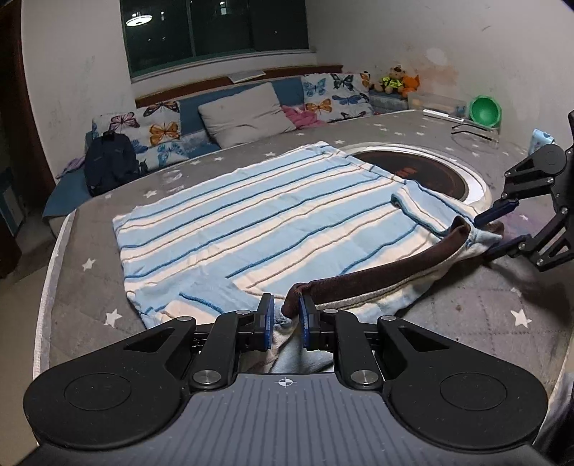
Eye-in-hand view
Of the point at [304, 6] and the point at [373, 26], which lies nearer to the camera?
the point at [373, 26]
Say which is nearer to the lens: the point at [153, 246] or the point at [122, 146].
the point at [153, 246]
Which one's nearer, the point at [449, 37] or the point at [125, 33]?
the point at [449, 37]
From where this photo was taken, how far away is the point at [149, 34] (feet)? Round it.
6ft
